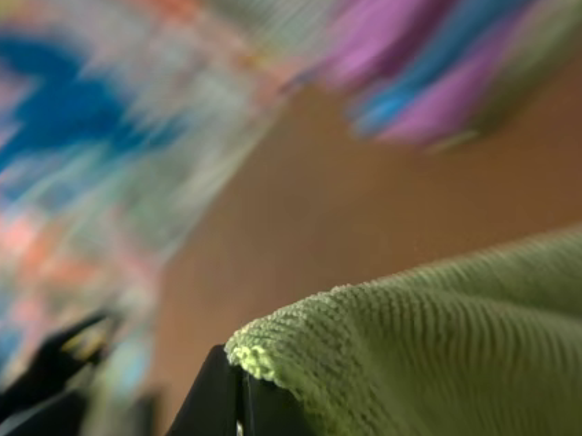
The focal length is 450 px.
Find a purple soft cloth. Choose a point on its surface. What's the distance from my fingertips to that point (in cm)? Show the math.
Where the fingertips would meet: pixel (233, 377), depth ≈ 9.5 cm
Purple soft cloth: pixel (432, 120), depth ≈ 35.9 cm
Forward = object depth - fingertip depth = 35.9 - 9.5 = 26.4 cm
Right of the fingertips ≈ 16.0 cm
Down from the fingertips ≈ -11.0 cm
Total distance = √(forward² + right² + down²) = √(26.4² + 16.0² + (-11.0)²) = 32.8 cm
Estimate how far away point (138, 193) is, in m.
1.086
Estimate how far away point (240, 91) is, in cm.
100.7
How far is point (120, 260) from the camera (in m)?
1.143
